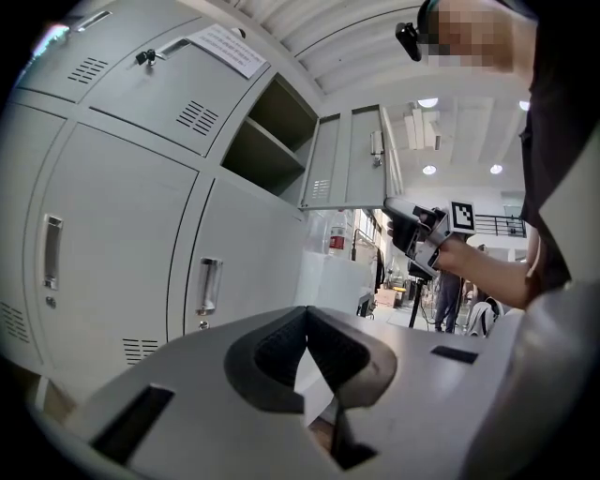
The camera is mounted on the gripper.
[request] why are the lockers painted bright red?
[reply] they're not red, the lockers are grey.
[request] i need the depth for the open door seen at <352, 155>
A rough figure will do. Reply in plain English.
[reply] It's about 420 mm away.
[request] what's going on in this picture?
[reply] a gripper's wide-angle camera shows grey metal lockers with one compartment open, while a person in a dark top holds a device with a black and white marker on it.
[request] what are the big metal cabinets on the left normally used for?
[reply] storing things
